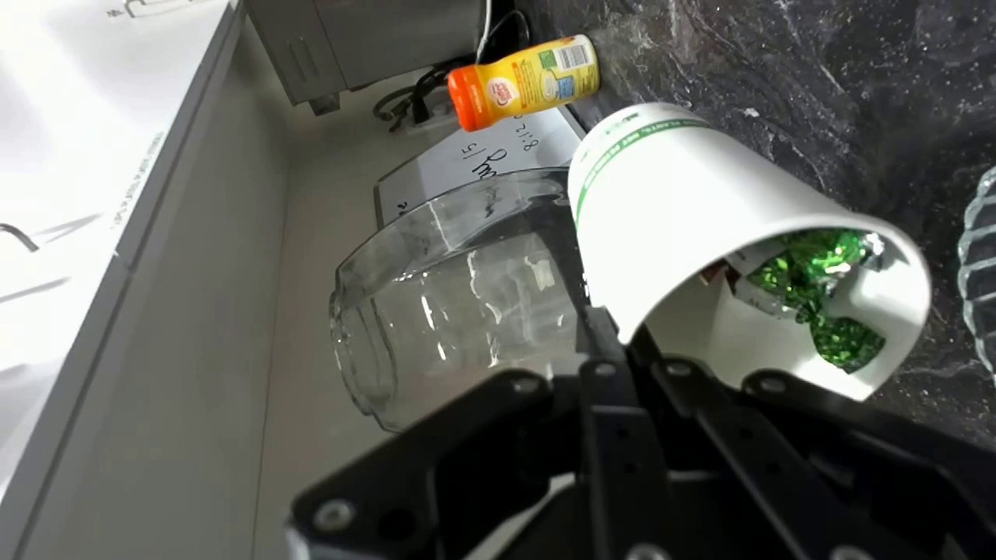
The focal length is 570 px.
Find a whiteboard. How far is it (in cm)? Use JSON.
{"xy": [531, 141], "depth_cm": 85.7}
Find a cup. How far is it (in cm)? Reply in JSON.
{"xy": [679, 197], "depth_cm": 14.7}
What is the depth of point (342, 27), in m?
1.03
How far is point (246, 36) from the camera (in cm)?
114.9
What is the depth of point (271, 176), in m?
1.07
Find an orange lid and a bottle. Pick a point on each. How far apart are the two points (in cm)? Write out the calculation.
Orange lid: at (461, 80), depth ≈ 65.3 cm
Bottle: at (541, 76), depth ≈ 65.1 cm
Offset across the image ≈ 9.1 cm
Depth offset = 65.3 − 65.1 = 0.2 cm
Straight-line distance = √(offset across the image² + depth offset²) = √(9.1² + 0.2²) = 9.1 cm
